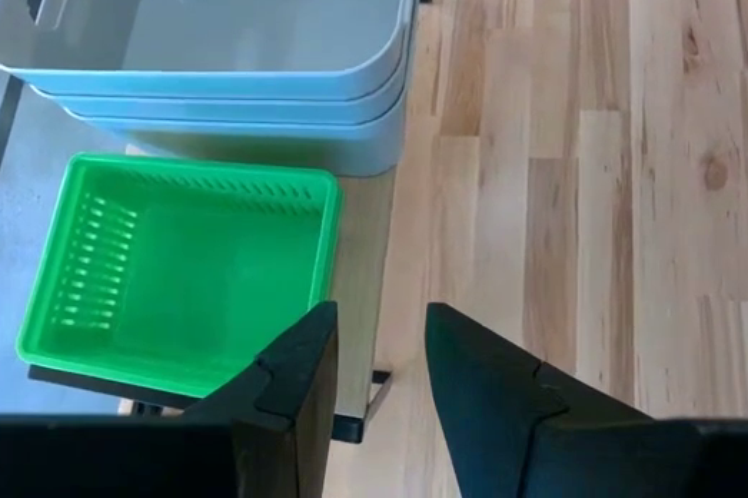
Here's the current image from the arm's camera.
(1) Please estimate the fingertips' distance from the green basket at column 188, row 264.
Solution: about 22 centimetres
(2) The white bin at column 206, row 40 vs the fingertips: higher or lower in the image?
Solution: higher
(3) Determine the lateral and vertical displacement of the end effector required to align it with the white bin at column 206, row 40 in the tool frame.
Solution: 10 centimetres left, 8 centimetres up
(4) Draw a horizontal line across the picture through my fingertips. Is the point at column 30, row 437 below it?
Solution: yes
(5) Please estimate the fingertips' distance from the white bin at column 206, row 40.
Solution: about 25 centimetres
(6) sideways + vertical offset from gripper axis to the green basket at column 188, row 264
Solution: 11 centimetres left, 6 centimetres down
